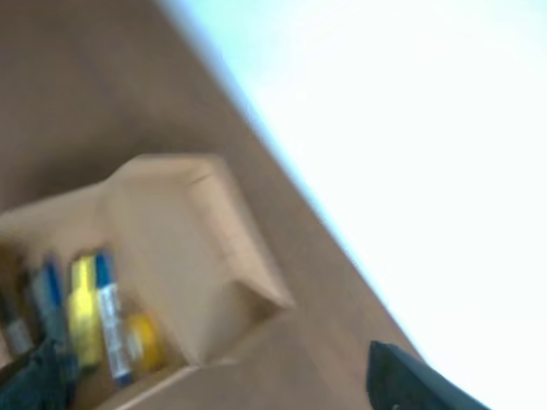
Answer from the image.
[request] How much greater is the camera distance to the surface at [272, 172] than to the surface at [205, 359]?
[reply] 23.8 cm
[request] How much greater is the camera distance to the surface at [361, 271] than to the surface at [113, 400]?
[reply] 23.1 cm
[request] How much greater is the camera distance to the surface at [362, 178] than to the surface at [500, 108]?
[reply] 14.6 cm
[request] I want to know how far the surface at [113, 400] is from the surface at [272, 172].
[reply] 35.9 cm
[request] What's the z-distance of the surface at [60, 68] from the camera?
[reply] 51.4 cm
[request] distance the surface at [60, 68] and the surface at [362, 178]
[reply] 41.0 cm
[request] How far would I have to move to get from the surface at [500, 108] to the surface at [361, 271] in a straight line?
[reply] 29.8 cm
